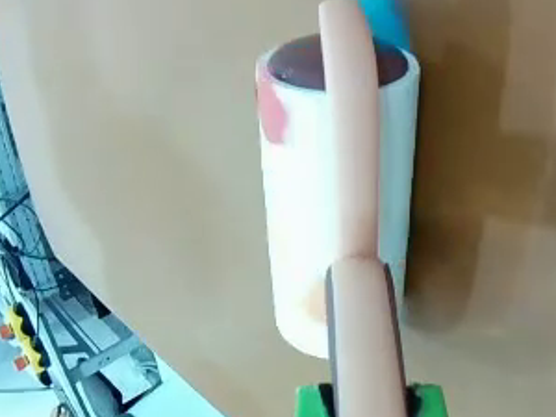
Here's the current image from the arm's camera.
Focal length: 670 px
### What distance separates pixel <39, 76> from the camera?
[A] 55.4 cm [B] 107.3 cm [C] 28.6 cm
[A] 55.4 cm

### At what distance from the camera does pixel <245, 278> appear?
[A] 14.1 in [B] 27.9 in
[A] 14.1 in

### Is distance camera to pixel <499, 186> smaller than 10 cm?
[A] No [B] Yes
[A] No

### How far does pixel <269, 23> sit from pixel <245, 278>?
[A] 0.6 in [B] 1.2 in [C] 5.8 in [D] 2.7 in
[C] 5.8 in

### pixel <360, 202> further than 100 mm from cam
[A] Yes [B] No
[A] Yes

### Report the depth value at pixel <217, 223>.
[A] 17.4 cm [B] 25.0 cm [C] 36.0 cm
[C] 36.0 cm

